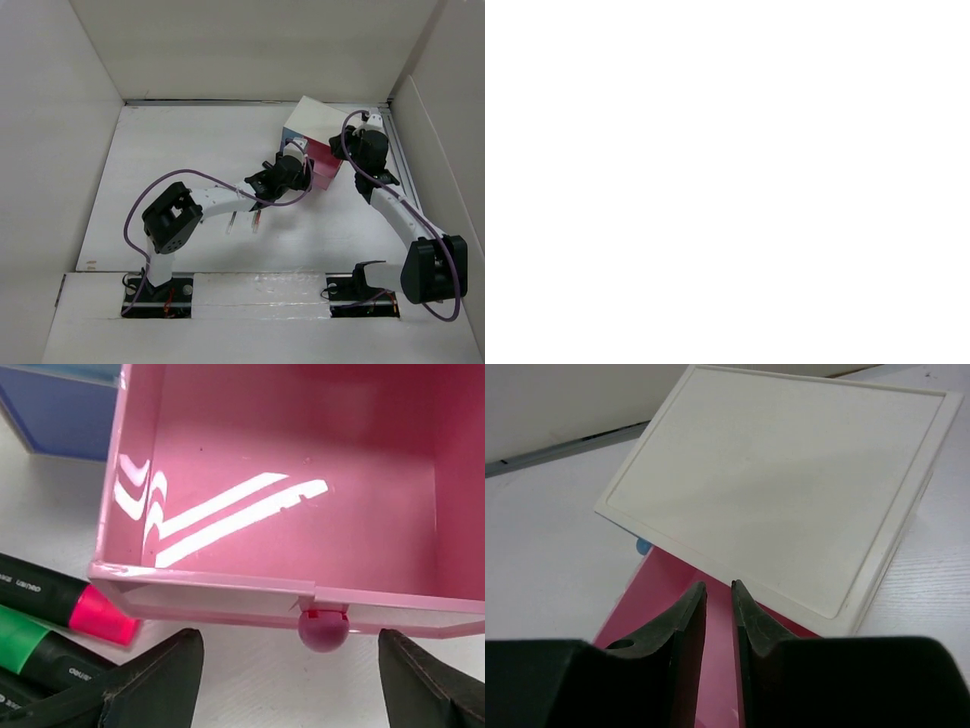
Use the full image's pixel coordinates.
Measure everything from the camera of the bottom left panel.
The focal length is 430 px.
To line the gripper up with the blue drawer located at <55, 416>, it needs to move 0.121m left.
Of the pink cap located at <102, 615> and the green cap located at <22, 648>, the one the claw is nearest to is the pink cap.
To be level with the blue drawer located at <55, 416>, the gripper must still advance 0.121m.
